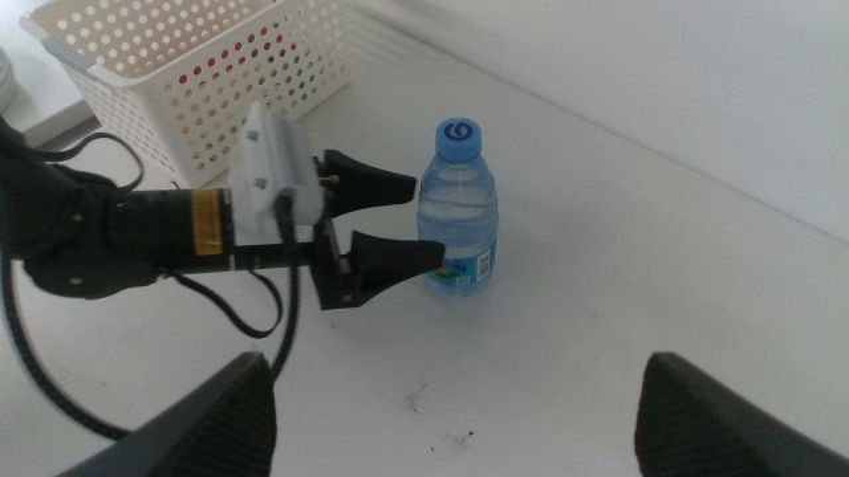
How wide is the bottle from the gripper's point of view? Give it in mm. Answer in JSON.
Answer: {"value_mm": 60}
When you look at this photo, can you tell me which of the two, the bottle or the dustbin, is positioned farther away from the camera that took it? Answer in JSON.
Answer: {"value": "dustbin"}
